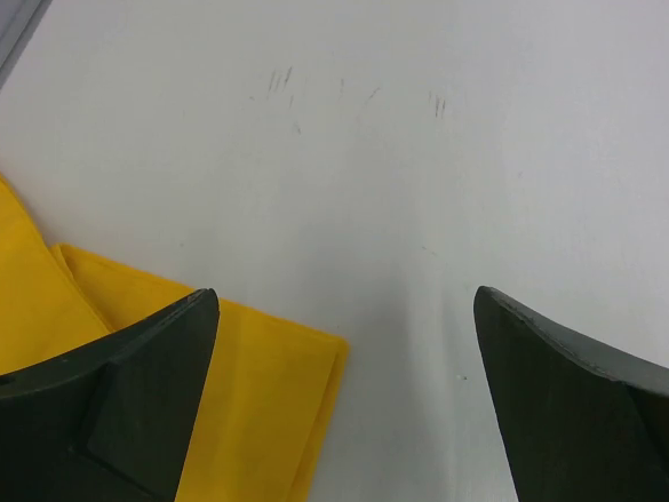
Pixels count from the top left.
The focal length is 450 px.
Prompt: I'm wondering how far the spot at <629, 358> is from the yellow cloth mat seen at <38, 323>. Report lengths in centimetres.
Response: 21.3

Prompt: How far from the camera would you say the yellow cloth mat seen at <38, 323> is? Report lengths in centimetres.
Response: 19.1

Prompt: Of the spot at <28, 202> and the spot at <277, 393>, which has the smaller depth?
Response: spot at <277, 393>

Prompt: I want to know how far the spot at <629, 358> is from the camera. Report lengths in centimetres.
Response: 8.7

